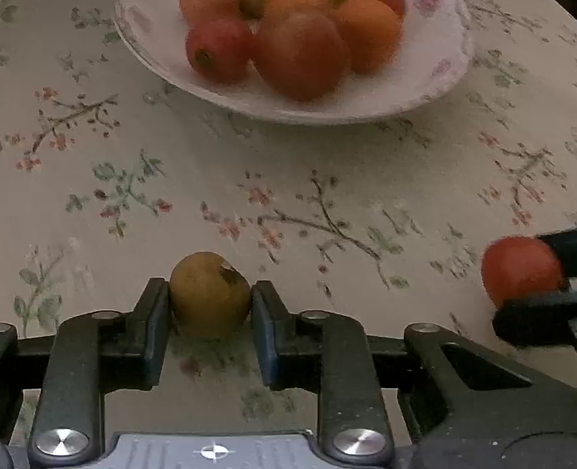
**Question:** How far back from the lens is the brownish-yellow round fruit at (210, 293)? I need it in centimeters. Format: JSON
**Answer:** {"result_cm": 14.7}

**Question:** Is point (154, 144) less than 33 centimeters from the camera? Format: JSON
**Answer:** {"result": true}

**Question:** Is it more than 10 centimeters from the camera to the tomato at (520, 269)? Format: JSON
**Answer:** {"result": true}

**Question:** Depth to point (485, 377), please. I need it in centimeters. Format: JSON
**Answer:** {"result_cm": 8.7}

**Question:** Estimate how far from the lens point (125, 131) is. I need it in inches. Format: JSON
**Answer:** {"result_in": 8.3}

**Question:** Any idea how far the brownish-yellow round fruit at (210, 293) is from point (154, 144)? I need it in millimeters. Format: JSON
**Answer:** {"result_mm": 91}

